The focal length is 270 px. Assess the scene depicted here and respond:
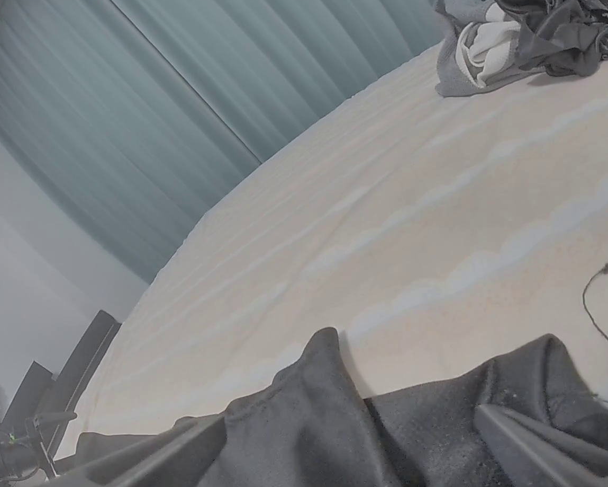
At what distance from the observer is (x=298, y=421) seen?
0.364 feet

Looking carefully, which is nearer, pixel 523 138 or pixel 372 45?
pixel 523 138

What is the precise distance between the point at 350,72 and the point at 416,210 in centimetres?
141.0

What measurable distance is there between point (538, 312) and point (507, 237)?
0.04 meters

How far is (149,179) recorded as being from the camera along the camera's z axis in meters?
1.80

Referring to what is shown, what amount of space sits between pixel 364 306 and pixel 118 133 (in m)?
2.10

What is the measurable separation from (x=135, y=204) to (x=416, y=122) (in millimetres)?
2148

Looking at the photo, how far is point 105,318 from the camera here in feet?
6.38

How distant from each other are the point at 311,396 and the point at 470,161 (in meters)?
0.19

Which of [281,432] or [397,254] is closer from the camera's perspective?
[281,432]

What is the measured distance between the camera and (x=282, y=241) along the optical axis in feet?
1.02

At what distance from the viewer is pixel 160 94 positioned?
1.47 meters

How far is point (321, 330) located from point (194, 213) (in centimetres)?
196.4

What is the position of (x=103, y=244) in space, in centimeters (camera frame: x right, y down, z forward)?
(-177.5, -3.6, 218.9)

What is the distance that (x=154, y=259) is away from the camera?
223.4 cm

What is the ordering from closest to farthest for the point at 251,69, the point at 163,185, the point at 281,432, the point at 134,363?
the point at 281,432, the point at 134,363, the point at 251,69, the point at 163,185

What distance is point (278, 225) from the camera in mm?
371

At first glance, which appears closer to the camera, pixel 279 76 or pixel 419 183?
pixel 419 183

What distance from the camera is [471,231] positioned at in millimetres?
130

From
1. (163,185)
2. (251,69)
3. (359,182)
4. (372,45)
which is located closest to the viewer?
(359,182)

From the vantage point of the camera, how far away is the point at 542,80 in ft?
0.62

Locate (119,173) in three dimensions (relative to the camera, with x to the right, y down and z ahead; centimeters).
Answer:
(-131.8, -52.5, 179.3)

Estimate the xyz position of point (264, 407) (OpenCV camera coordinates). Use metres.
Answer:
(-0.023, 0.086, 0.132)
